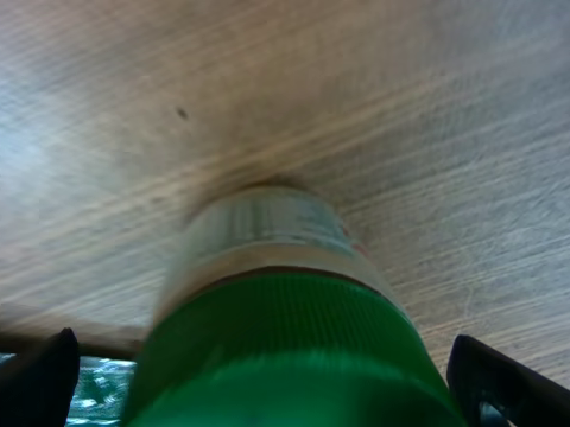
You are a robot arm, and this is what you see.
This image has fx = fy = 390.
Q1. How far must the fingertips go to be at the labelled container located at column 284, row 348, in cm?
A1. roughly 3.7cm

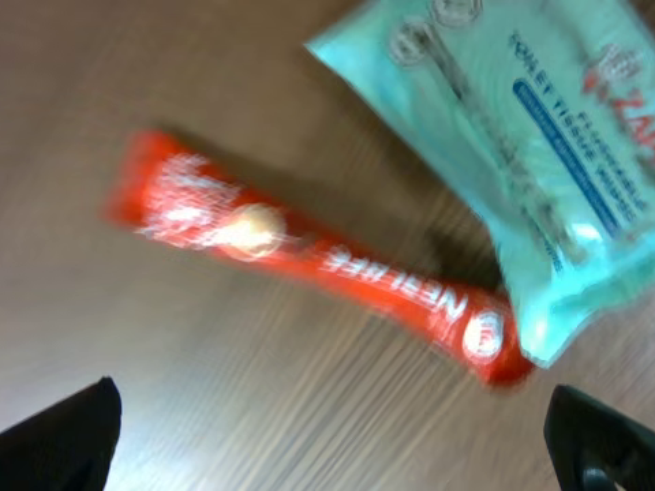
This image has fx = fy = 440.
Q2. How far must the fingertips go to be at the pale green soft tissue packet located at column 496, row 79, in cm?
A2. roughly 9.8cm

